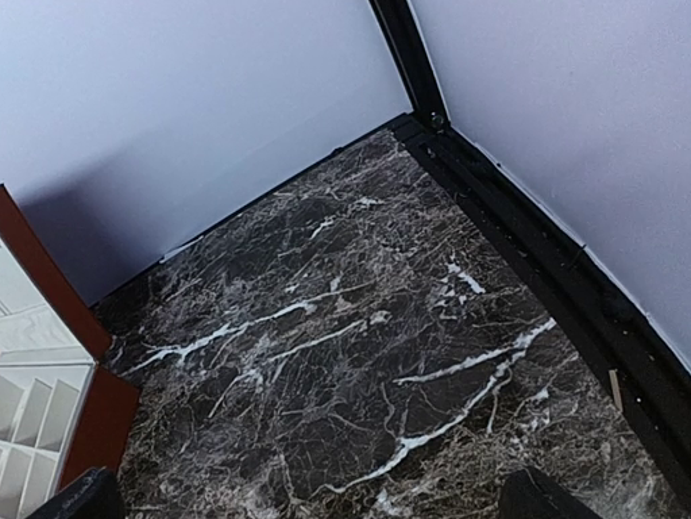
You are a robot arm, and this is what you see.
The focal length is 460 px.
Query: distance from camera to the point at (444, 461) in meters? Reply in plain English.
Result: It's 0.263 m away.
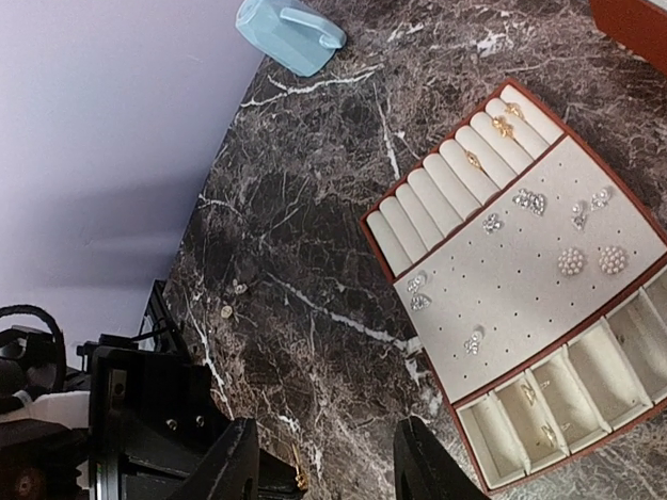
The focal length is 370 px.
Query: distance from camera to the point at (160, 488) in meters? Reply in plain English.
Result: It's 0.121 m away.
